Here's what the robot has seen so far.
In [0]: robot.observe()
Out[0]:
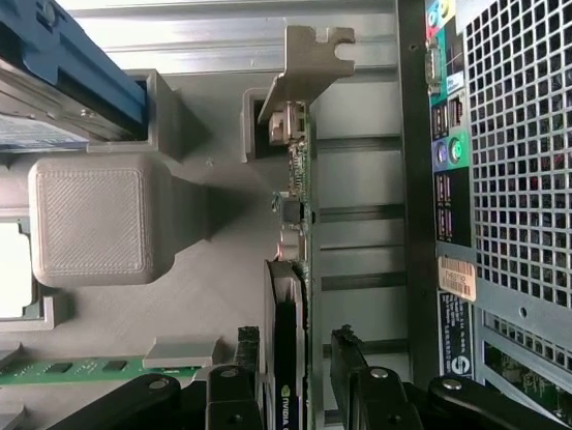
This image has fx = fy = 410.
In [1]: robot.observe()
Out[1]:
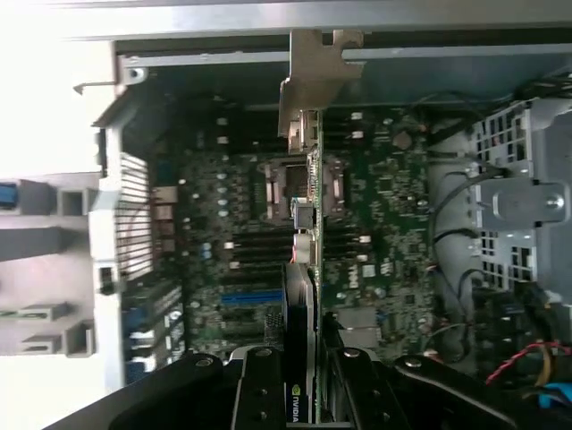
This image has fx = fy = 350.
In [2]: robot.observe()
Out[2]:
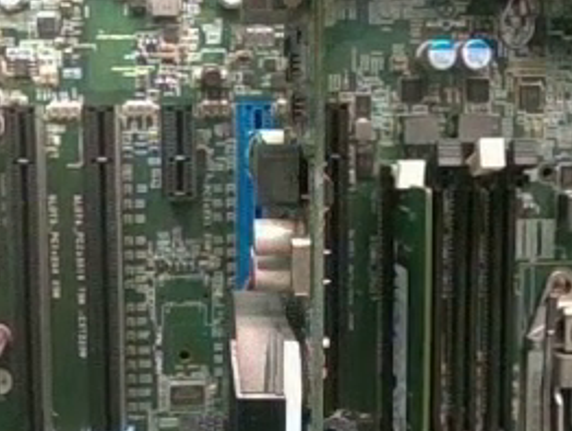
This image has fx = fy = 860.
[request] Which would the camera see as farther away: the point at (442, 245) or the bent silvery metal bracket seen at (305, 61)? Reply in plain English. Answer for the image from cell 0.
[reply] The point at (442, 245) is deeper.
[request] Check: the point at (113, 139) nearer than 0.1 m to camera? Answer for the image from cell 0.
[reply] no
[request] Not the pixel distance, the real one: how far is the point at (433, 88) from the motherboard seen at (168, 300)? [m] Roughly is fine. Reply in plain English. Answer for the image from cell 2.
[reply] It's about 0.09 m.
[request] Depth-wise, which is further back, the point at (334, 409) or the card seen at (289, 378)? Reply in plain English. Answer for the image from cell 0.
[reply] That would be the point at (334, 409).
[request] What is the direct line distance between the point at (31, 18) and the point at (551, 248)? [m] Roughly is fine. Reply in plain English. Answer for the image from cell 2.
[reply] About 0.16 m, straight-line.
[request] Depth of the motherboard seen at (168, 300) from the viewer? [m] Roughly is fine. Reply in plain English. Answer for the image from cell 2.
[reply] The depth is 0.24 m.
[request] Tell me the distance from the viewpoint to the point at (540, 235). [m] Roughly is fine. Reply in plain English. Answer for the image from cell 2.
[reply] 0.25 m.
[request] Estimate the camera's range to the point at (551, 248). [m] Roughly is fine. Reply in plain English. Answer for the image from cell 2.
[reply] Roughly 0.25 m from the viewpoint.
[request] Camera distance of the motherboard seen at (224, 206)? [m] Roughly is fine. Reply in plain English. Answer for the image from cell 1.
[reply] Depth: 0.39 m.
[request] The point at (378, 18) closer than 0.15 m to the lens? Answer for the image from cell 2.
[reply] no
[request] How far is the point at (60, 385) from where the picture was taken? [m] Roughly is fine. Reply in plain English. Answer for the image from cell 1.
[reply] That's 0.41 m.
